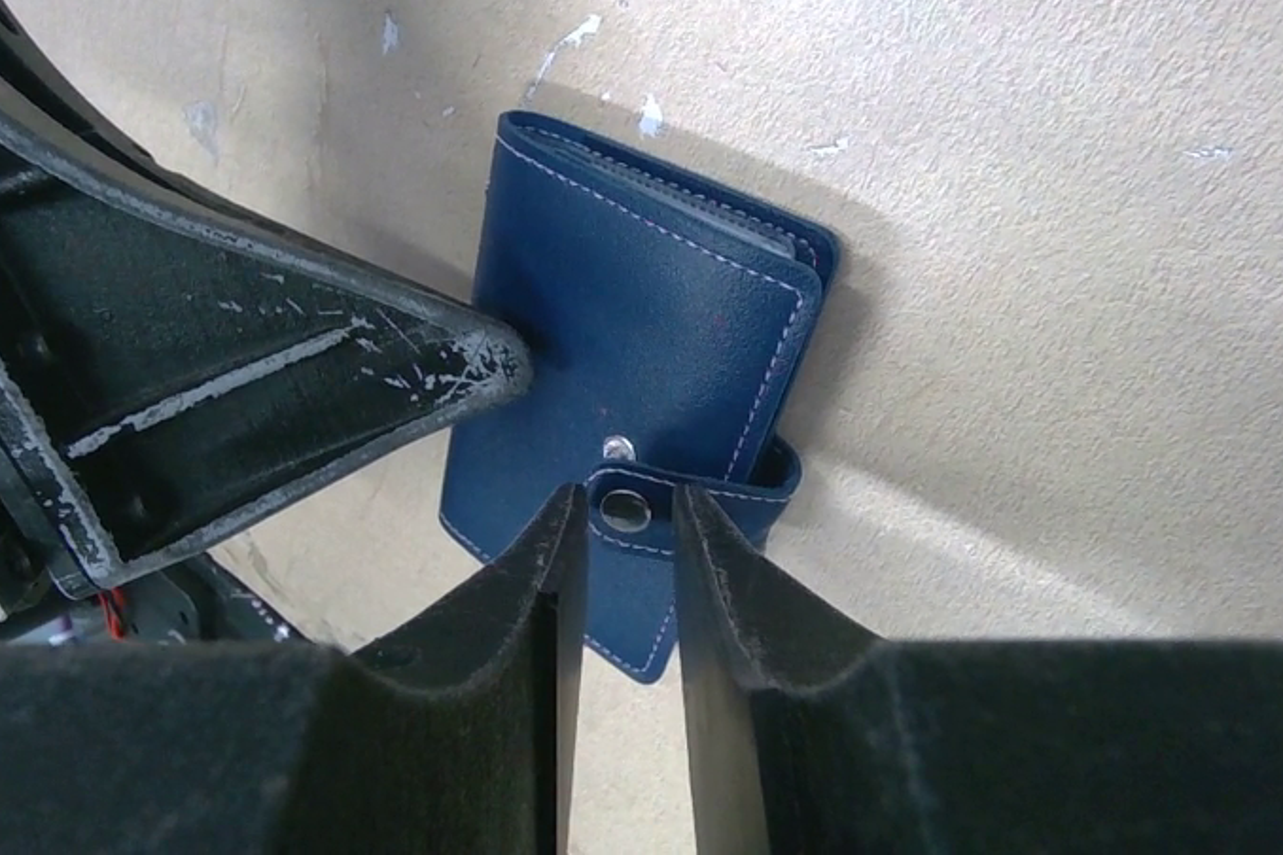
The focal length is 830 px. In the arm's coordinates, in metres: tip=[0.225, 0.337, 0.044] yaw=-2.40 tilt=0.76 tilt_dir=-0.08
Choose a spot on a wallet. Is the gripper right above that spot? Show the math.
Wallet: pixel (653, 277)
Spot straight below the gripper: (646, 486)
Gap right in the image ≈ 0.000 m
Gap up in the image ≈ 0.040 m
Image right, in the arm's axes = (cos(yaw), sin(yaw)) = (cos(-2.40), sin(-2.40)) = (-0.737, -0.675)
Image up, in the arm's axes = (-sin(yaw), cos(yaw)) = (0.675, -0.737)
Move = gap right × image right + gap up × image up = 0.000 × (-0.737, -0.675) + 0.040 × (0.675, -0.737) = (0.027, -0.029) m
Target = tip + move = (0.225, 0.337) + (0.027, -0.029) = (0.252, 0.308) m
Length of the move = √(0.027² + (-0.029)²) = 0.040 m
Lined up (within 0.02 m)? 0.040 ≥ 0.02, so no
